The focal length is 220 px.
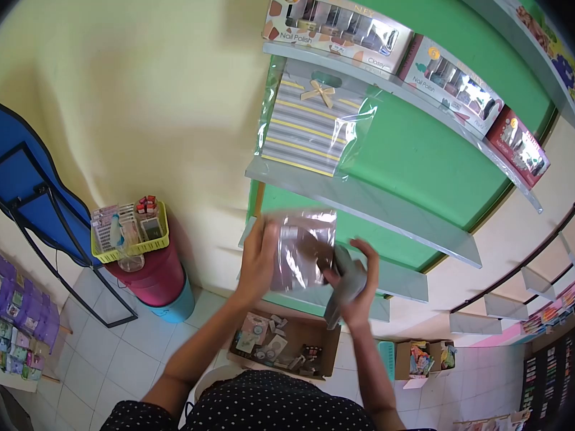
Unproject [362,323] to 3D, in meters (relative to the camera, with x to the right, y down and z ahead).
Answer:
(0.112, 0.157, 0.284)

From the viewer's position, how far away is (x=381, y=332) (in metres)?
1.164

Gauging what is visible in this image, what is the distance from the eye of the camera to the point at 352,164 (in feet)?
1.394

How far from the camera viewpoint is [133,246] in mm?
554

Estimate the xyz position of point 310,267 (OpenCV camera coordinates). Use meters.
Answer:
(0.032, 0.071, 0.300)

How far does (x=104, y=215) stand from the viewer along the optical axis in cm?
55.0

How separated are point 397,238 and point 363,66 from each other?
48.4 centimetres

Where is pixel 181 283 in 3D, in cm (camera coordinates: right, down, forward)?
(-47.8, 30.6, 88.4)

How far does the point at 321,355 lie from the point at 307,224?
1.178 metres

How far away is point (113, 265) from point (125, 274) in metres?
0.054

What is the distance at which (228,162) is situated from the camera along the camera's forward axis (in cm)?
51.9

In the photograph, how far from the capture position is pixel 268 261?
0.265m

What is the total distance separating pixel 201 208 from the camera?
2.287 ft

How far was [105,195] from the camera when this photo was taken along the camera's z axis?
73.7 cm

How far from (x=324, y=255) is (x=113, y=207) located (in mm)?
693

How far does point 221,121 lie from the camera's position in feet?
1.470

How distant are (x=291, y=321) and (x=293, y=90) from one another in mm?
1231
